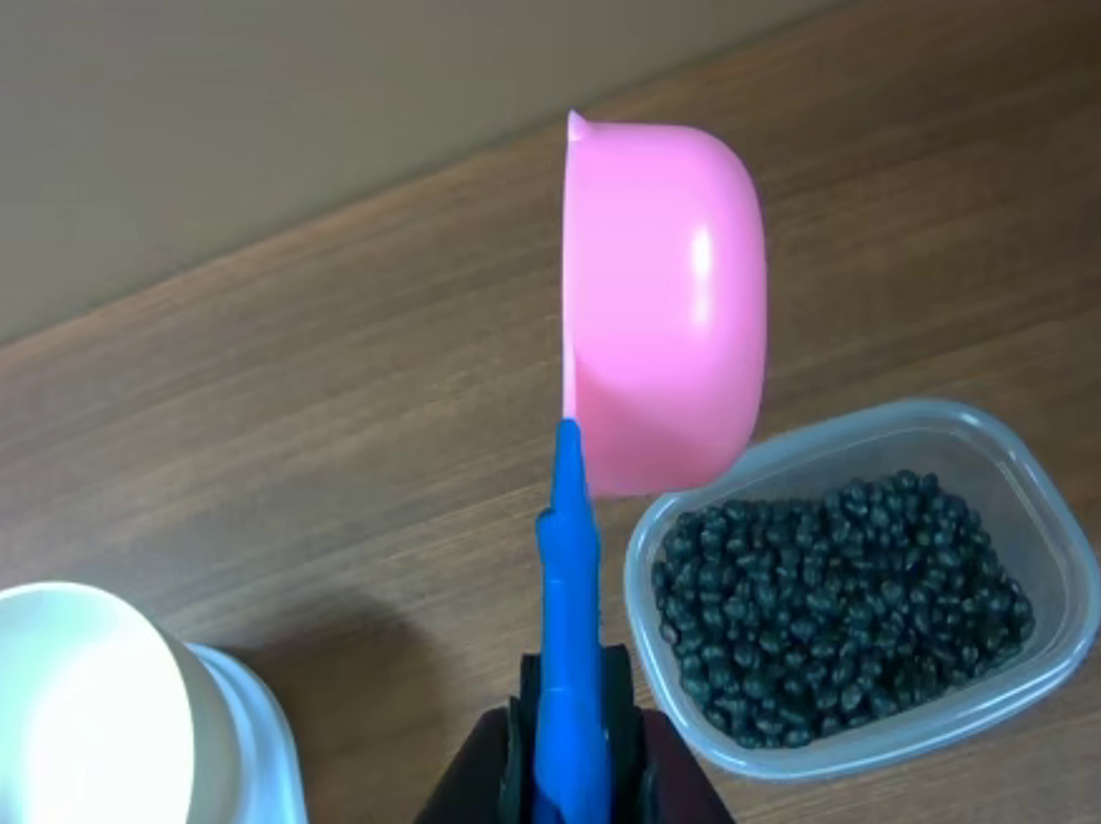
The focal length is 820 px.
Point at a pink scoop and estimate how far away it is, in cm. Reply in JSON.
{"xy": [662, 202], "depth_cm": 12.9}
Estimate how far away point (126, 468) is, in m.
0.474
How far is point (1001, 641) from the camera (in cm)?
30.6
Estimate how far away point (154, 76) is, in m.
0.422
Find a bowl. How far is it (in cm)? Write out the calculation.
Location: (923, 435)
Opposite edges: (808, 429), (916, 755)
Apparent size = sqrt((916 - 808)^2 + (755 - 429)^2) = 343 px
True size: about 12.2 cm
Distance = focal length * true size / apparent size = 820 * 12.2 / 343 = 29.2 cm
